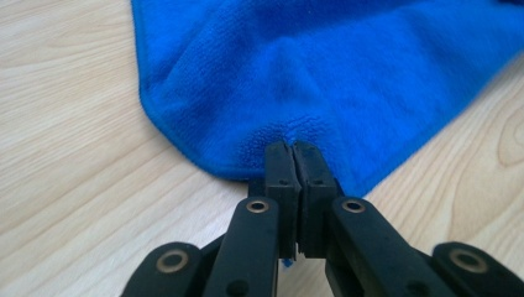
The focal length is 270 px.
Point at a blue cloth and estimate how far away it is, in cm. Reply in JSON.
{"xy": [347, 76], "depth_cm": 16.2}
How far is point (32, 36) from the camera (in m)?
0.173
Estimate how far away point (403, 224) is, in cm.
12.2
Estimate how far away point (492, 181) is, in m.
0.134
